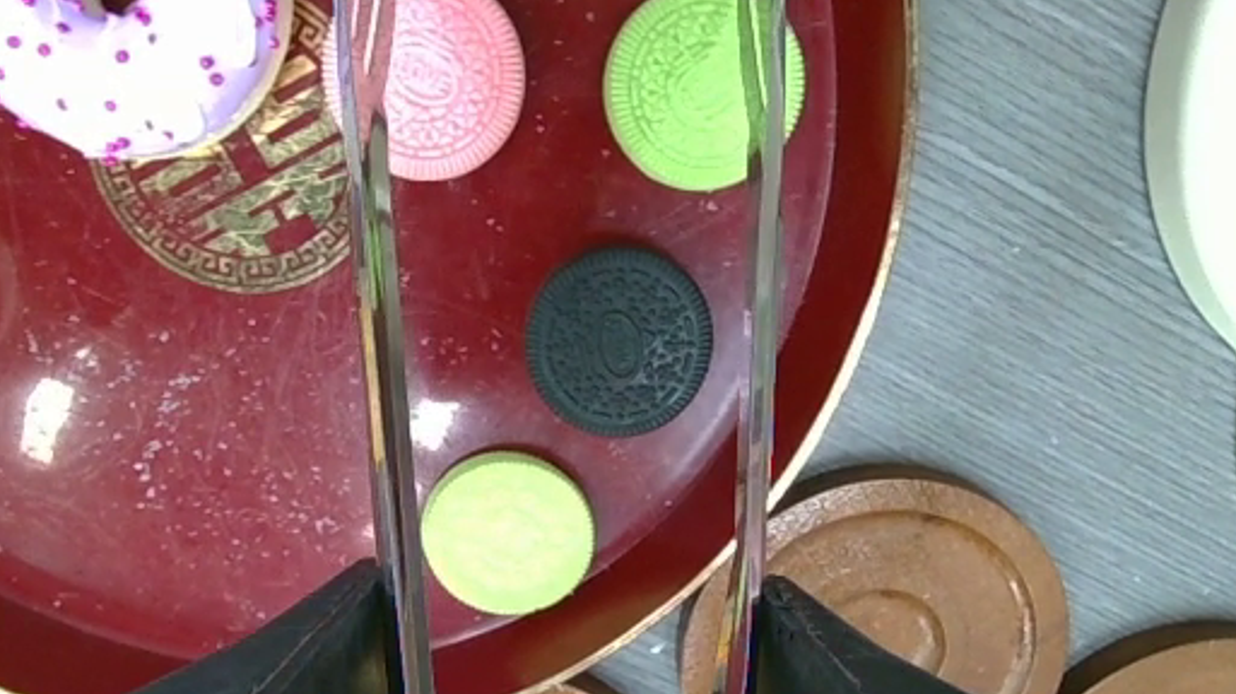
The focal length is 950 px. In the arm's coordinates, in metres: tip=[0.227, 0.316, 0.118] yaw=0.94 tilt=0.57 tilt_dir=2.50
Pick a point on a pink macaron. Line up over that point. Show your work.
Pink macaron: at (456, 56)
Where the gripper would land: (573, 431)
Gap right in the image ≈ -0.025 m
Gap up in the image ≈ 0.089 m
Image right, in the arm's axes = (cos(yaw), sin(yaw)) = (cos(0.94), sin(0.94)) = (0.590, 0.808)
Image up, in the arm's axes = (-sin(yaw), cos(yaw)) = (-0.808, 0.590)
Move = gap right · image right + gap up · image up = -0.025 · (0.590, 0.808) + 0.089 · (-0.808, 0.590) = (-0.087, 0.032) m
Goal = tip + move = (0.227, 0.316) + (-0.087, 0.032) = (0.140, 0.348) m
Distance to move = √((-0.087)² + 0.032²) = 0.093 m
Lined up before the move (within 0.02 m)? 0.093 ≥ 0.02, so no
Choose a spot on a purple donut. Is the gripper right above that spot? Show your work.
Purple donut: at (152, 80)
Where the gripper would land: (573, 431)
Gap right in the image ≈ -0.082 m
Gap up in the image ≈ 0.081 m
Image right, in the arm's axes = (cos(yaw), sin(yaw)) = (cos(0.94), sin(0.94)) = (0.590, 0.808)
Image up, in the arm's axes = (-sin(yaw), cos(yaw)) = (-0.808, 0.590)
Move = gap right · image right + gap up · image up = -0.082 · (0.590, 0.808) + 0.081 · (-0.808, 0.590) = (-0.114, -0.018) m
Goal = tip + move = (0.227, 0.316) + (-0.114, -0.018) = (0.113, 0.298) m
Distance to move = √((-0.114)² + (-0.018)²) = 0.115 m
Lined up (within 0.02 m)? 0.115 ≥ 0.02, so no
